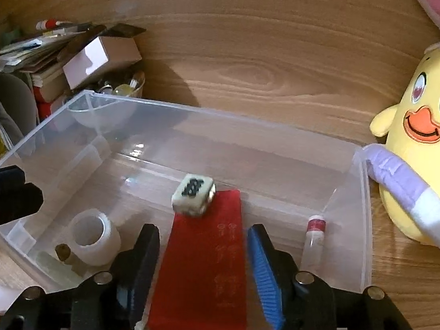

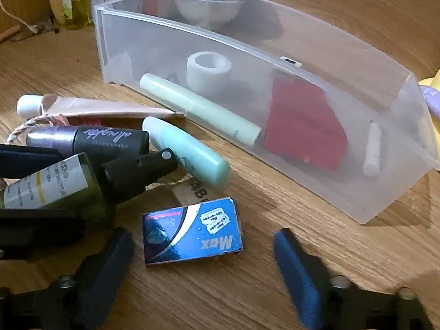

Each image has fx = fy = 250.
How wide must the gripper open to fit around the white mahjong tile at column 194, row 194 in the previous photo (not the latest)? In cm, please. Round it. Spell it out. three centimetres
